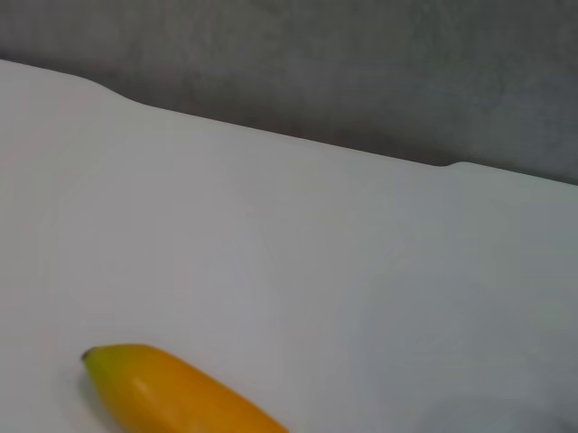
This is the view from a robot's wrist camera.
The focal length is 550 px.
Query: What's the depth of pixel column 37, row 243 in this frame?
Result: 31.6 cm.
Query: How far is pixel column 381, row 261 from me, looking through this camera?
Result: 40.9 cm.
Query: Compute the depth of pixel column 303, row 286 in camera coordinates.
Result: 35.9 cm.
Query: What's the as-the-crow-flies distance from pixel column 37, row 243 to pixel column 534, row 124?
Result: 49.4 cm.
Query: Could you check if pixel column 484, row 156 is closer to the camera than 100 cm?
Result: Yes.
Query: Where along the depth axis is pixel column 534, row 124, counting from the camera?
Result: 58.0 cm.
